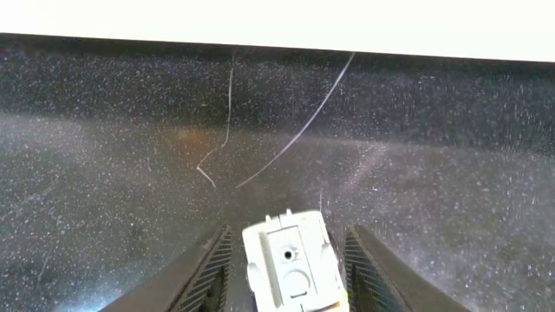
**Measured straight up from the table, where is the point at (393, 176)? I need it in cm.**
0.0

